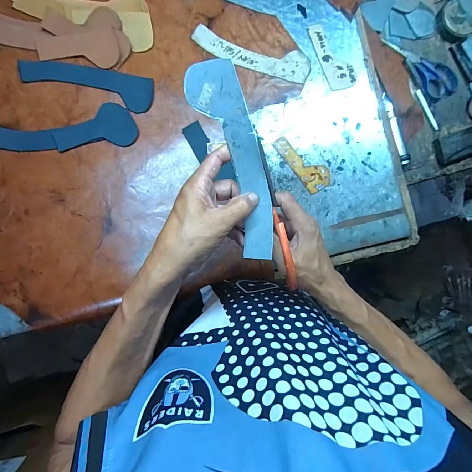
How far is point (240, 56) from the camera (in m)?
0.501
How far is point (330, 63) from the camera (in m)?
0.519
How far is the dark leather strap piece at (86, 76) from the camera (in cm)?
46.5
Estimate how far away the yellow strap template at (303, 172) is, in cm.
51.1
